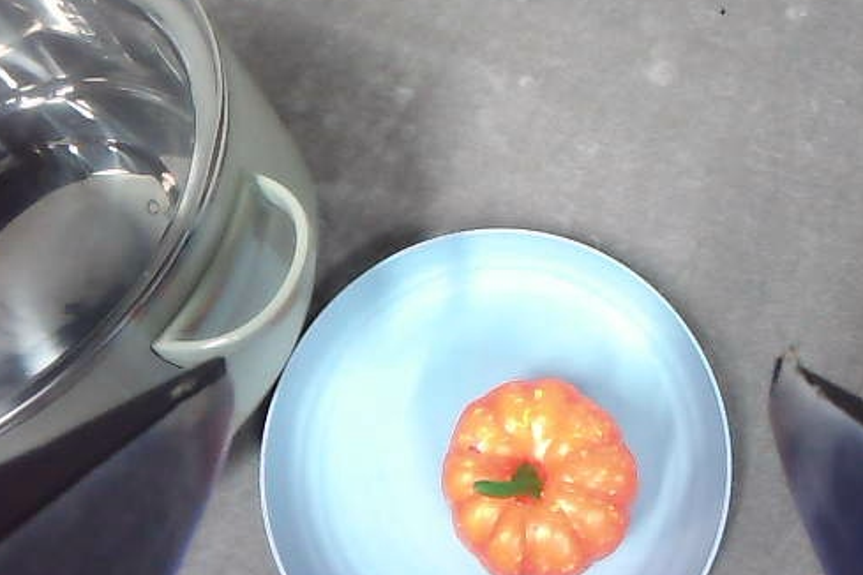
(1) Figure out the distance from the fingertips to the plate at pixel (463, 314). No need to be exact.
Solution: 25 cm
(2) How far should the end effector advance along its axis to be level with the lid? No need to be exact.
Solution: 26 cm
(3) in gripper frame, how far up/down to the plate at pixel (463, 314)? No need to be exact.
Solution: Down by 11 cm
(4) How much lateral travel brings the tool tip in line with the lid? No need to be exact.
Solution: Left by 20 cm
